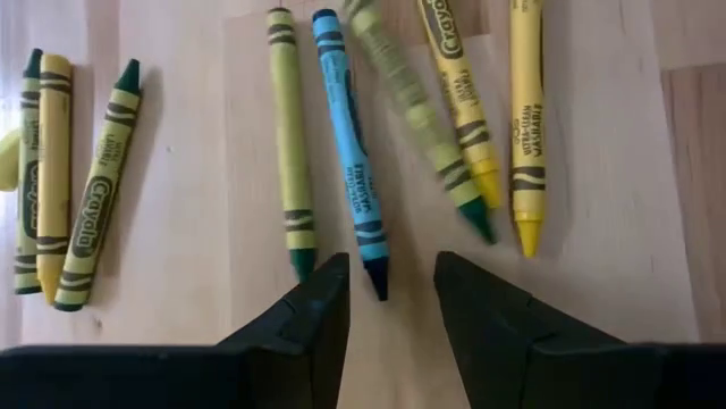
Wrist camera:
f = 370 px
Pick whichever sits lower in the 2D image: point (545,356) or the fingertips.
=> Point (545,356).
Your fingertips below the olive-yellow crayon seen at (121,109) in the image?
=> Yes.
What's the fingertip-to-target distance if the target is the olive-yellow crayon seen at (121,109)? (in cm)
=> Roughly 10.4 centimetres.
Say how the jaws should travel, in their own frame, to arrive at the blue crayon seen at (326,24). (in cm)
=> Left: 2.1 centimetres, up: 6.9 centimetres and forward: 2.0 centimetres.
